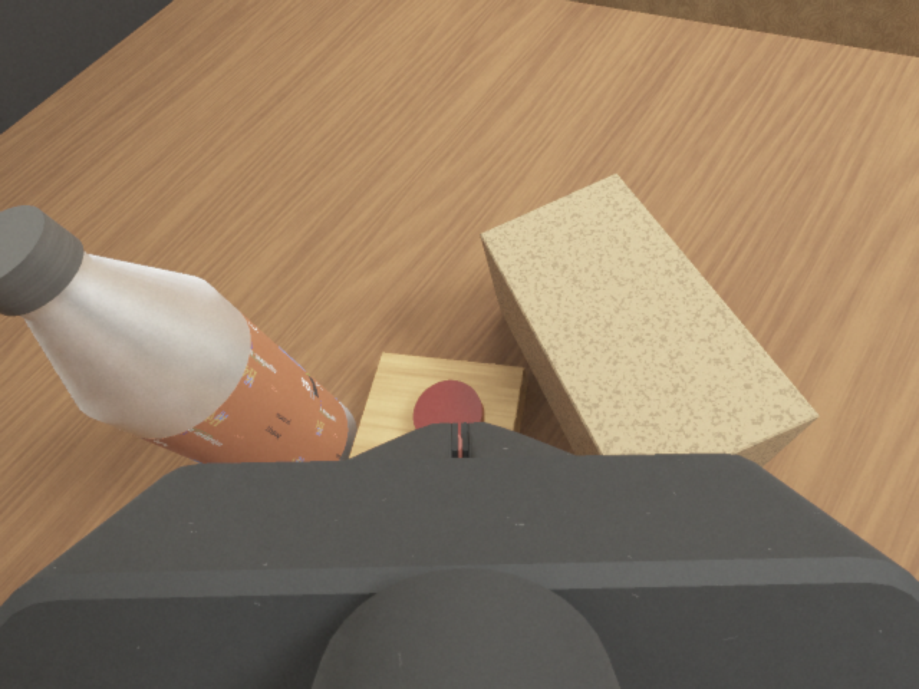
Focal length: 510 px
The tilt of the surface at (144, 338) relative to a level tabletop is 64 degrees.
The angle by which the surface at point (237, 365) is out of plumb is 0 degrees.
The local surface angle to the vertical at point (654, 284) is 90 degrees.
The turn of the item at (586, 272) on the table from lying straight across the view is 69 degrees.
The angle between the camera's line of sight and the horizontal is 59 degrees.
